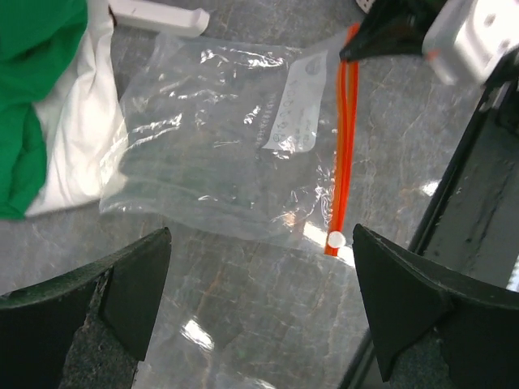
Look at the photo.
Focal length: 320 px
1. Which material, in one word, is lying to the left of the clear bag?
Cloth
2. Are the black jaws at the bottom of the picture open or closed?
The gripper is open, with a wide gap between its two jaws.
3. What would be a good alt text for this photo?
A robot gripper's view of a clear plastic bag with an orange strip along one edge, lying on a shiny grey surface.
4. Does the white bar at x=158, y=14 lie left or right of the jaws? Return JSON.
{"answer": "left"}
